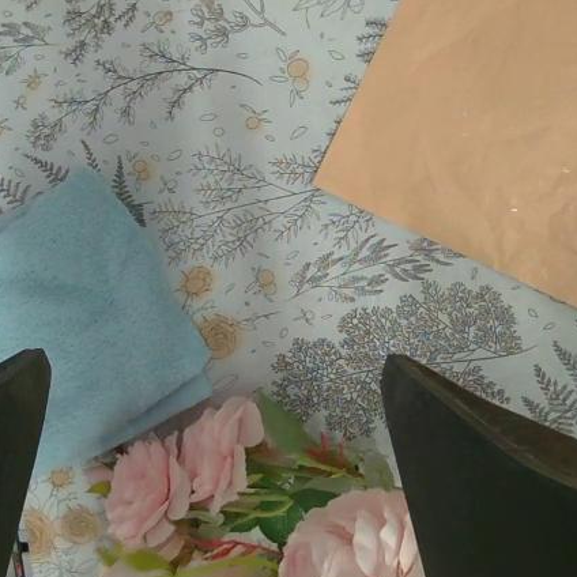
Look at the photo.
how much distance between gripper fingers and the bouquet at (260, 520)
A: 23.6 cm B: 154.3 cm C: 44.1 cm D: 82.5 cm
A: 23.6 cm
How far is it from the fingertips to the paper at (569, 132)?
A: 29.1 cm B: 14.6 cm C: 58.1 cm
A: 29.1 cm
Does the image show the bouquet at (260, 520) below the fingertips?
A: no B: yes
B: yes
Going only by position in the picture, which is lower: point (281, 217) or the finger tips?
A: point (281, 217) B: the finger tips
B: the finger tips
